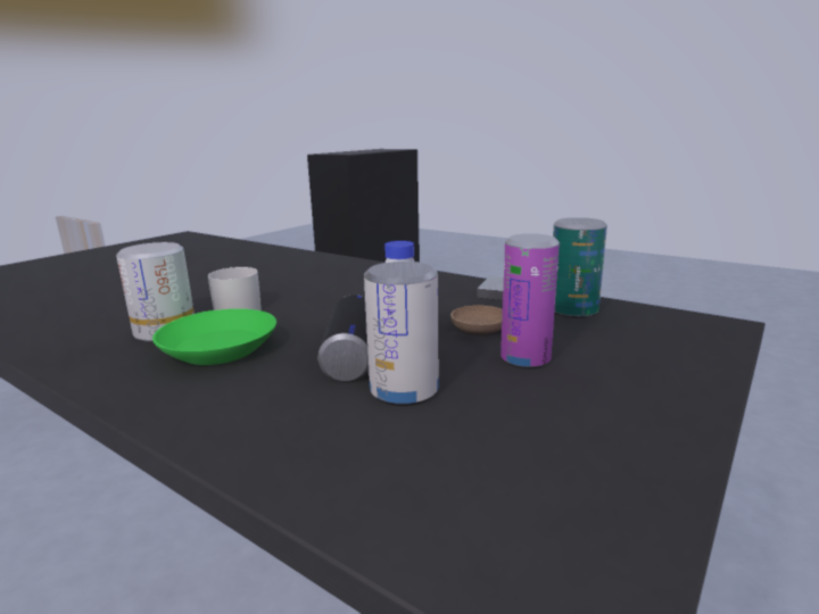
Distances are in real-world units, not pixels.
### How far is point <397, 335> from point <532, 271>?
6.0 inches

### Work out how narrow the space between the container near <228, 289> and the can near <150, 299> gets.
1.3 inches

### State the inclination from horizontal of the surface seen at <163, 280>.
90 deg

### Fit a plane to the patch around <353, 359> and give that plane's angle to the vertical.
0 deg

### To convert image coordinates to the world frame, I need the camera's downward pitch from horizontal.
19 deg

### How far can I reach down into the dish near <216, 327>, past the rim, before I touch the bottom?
0.8 inches

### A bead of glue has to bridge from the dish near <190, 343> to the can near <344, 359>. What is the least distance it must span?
2.5 inches

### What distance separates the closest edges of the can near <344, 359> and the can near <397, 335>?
0.2 inches

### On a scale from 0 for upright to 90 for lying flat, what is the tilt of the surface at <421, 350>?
0 deg

